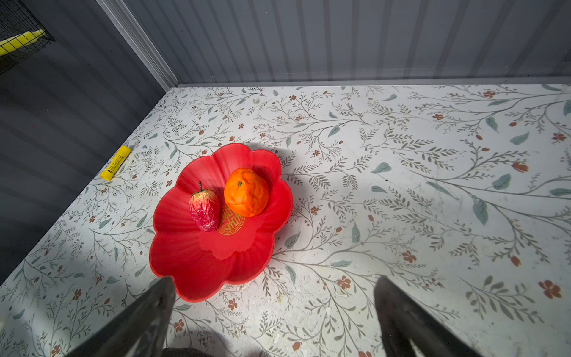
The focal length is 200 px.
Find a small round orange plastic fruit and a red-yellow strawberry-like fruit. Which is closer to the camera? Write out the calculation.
Small round orange plastic fruit: pixel (246, 191), depth: about 30.9 cm
Red-yellow strawberry-like fruit: pixel (205, 203), depth: about 34.8 cm
Depths: 30.9 < 34.8
Closer: small round orange plastic fruit
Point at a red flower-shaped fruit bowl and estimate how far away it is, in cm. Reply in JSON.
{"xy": [207, 259], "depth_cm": 33.3}
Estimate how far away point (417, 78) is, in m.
0.445
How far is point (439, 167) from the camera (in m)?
0.312
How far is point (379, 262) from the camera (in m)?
0.269
